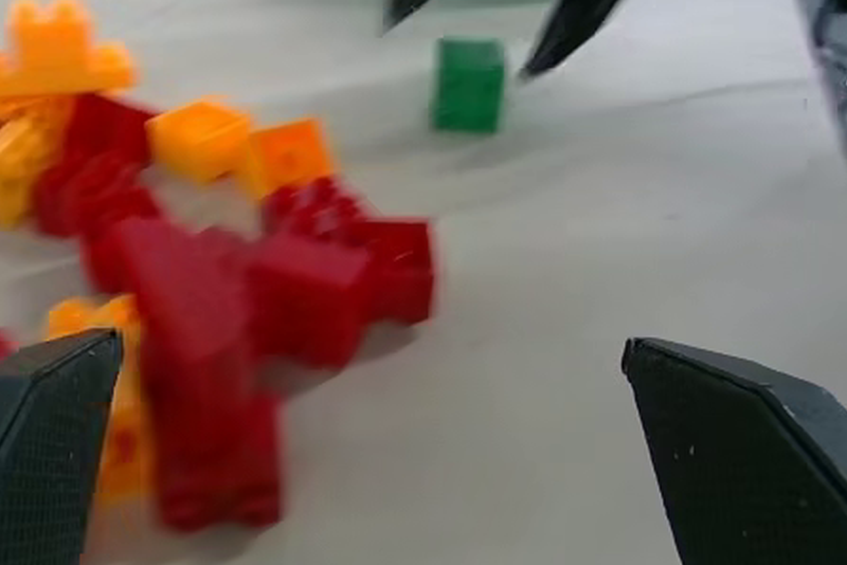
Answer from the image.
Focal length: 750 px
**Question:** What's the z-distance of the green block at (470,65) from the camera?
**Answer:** Around 332 mm.

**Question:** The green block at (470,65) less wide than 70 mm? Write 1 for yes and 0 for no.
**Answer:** 1

